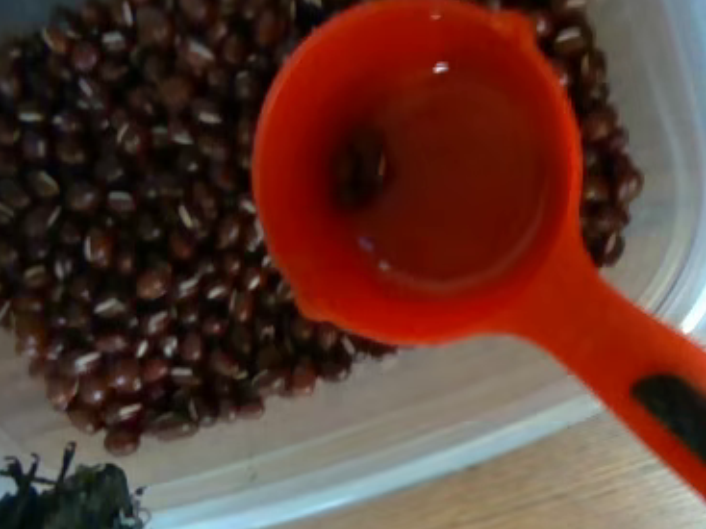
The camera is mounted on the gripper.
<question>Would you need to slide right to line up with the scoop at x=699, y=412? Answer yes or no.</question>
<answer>Yes.</answer>
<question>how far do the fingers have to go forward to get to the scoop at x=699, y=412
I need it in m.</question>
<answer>0.007</answer>
